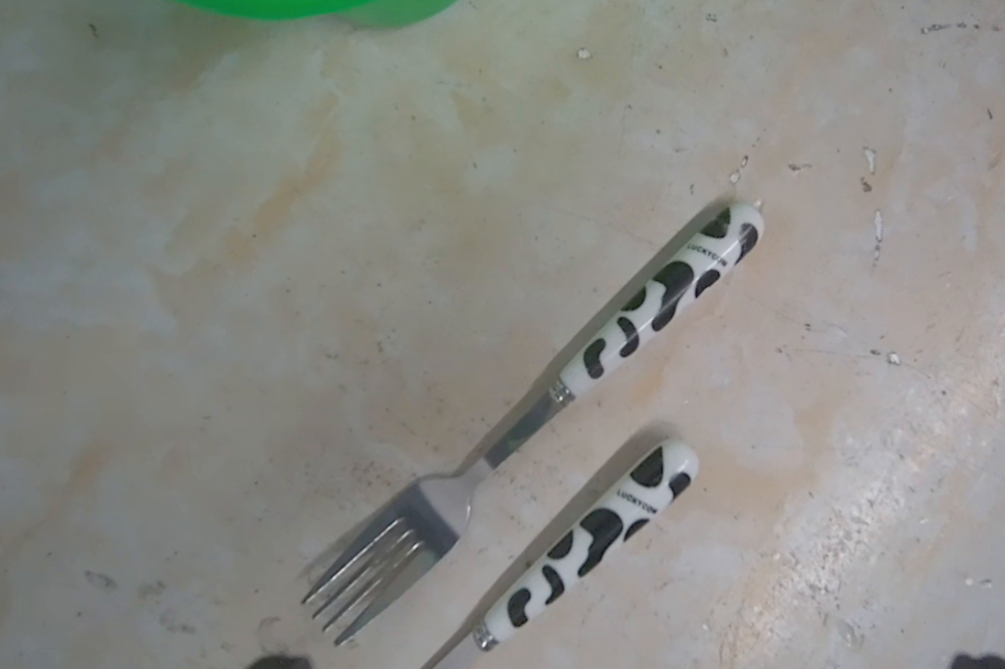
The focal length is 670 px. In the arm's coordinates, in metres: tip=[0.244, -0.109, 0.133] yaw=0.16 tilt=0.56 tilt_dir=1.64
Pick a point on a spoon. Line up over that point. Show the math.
Spoon: pixel (583, 549)
Going straight down, the gripper lands at: (583, 488)
Gap right in the picture ~ 0.000 m
Gap up in the picture ~ -0.014 m
Picture right, in the arm's axes = (cos(yaw), sin(yaw)) = (cos(0.16), sin(0.16)) = (0.987, 0.159)
Picture up, in the arm's axes = (-sin(yaw), cos(yaw)) = (-0.159, 0.987)
Move = gap right * picture right + gap up * picture up = 0.000 * (0.987, 0.159) + (-0.014) * (-0.159, 0.987) = (0.002, -0.014) m
Goal = tip + move = (0.244, -0.109) + (0.002, -0.014) = (0.246, -0.123) m
Length of the move = sqrt(0.002**2 + (-0.014)**2) = 0.014 m
Lined up already (within 0.02 m)? 0.014 < 0.02, so yes
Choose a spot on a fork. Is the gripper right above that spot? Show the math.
Fork: pixel (603, 346)
Going straight down, the gripper lands at: (583, 488)
Gap right in the picture ~ 0.007 m
Gap up in the picture ~ 0.042 m
Picture right, in the arm's axes = (cos(yaw), sin(yaw)) = (cos(0.16), sin(0.16)) = (0.987, 0.159)
Picture up, in the arm's axes = (-sin(yaw), cos(yaw)) = (-0.159, 0.987)
Move = gap right * picture right + gap up * picture up = 0.007 * (0.987, 0.159) + 0.042 * (-0.159, 0.987) = (0.000, 0.043) m
Goal = tip + move = (0.244, -0.109) + (0.000, 0.043) = (0.244, -0.066) m
Length of the move = sqrt(0.000**2 + 0.043**2) = 0.043 m
Lined up (within 0.02 m)? 0.043 >= 0.02, so no
